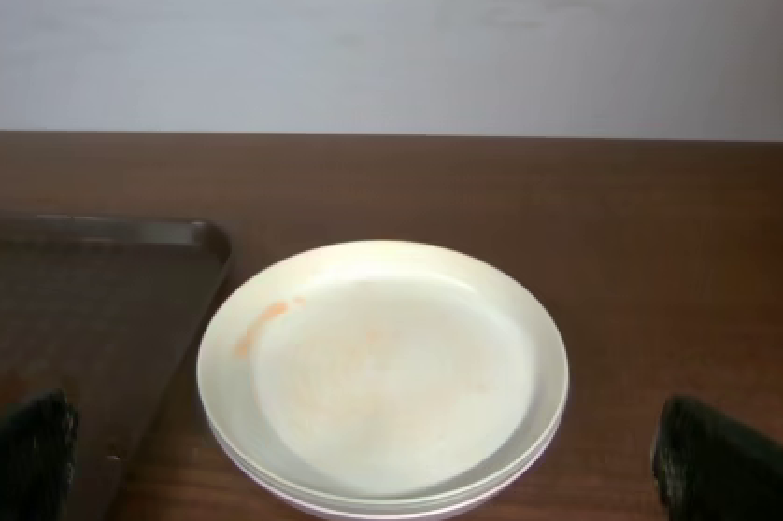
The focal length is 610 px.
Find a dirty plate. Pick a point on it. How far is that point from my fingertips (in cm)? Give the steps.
Where the fingertips would meet: at (359, 421), depth ~ 9.5 cm
Dirty plate: at (385, 376), depth ~ 32.5 cm
Ahead = object depth - fingertip depth = 32.5 - 9.5 = 23.0 cm
Right of the fingertips ~ 1.4 cm
Down from the fingertips ~ 6.0 cm
Distance = sqrt(ahead**2 + right**2 + down**2) = sqrt(23.0**2 + 1.4**2 + 6.0**2) = 23.8 cm
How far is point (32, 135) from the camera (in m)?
0.654
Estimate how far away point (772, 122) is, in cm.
57.4
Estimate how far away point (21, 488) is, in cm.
8.2
